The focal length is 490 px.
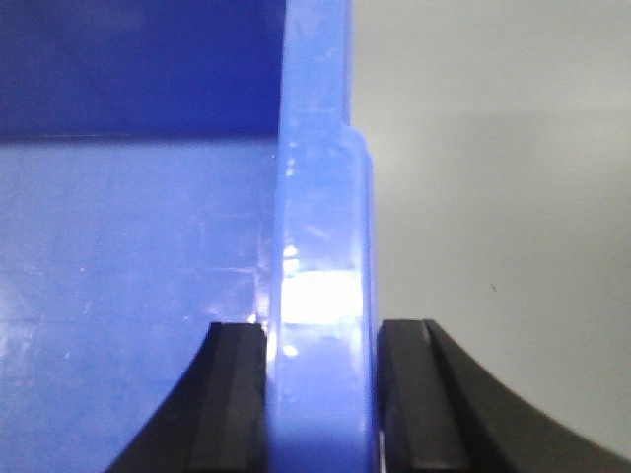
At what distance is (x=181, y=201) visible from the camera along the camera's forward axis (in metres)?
0.300

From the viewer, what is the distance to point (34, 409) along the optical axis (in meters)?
0.267

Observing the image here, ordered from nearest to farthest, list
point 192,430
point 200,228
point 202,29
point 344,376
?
point 192,430 → point 344,376 → point 202,29 → point 200,228

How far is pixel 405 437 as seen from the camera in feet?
0.258

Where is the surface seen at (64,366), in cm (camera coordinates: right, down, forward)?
(-13.9, 8.1, 27.3)

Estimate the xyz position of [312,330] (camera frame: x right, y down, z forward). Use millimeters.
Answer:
(-1, 23, 103)

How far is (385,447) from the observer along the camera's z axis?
9.3cm

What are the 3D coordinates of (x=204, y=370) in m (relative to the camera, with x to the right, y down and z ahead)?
(-0.021, 0.029, 0.094)

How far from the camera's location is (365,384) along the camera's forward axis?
0.096 meters

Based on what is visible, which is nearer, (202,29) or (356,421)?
(356,421)

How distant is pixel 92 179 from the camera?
1.031 feet

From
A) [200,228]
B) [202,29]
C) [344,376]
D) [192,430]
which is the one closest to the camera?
[192,430]

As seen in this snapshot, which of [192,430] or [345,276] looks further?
[345,276]

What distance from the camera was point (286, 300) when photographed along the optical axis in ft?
0.351

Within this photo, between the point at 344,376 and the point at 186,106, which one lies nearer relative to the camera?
the point at 344,376

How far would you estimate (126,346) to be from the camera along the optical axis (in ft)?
0.897

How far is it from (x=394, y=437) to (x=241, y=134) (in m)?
0.253

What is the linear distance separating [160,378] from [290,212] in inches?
7.50

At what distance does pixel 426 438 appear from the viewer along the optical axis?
78 millimetres

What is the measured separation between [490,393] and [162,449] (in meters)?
0.053

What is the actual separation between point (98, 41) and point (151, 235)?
0.110 m

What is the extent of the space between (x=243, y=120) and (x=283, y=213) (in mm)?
196

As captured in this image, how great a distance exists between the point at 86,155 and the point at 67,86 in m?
0.057
